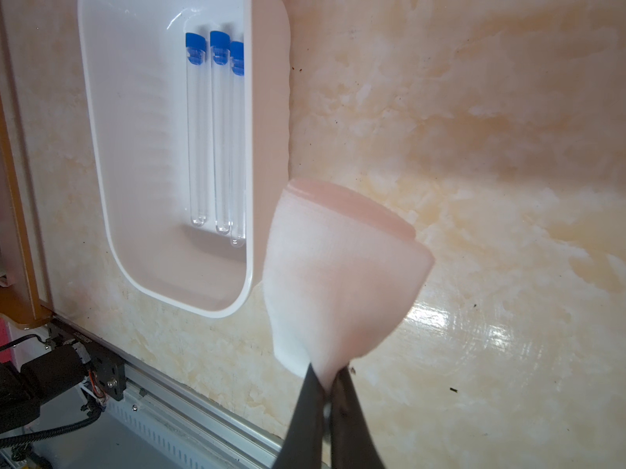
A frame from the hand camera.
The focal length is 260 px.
From the camera's viewpoint, the closer of pixel (x=44, y=391) and pixel (x=437, y=255) is pixel (x=437, y=255).
The depth of pixel (x=137, y=304) is 37 centimeters.
Of pixel (x=500, y=104) and pixel (x=316, y=175), the shallower in depth is pixel (x=500, y=104).
Pixel (x=97, y=135) sits 22 centimeters from the camera.
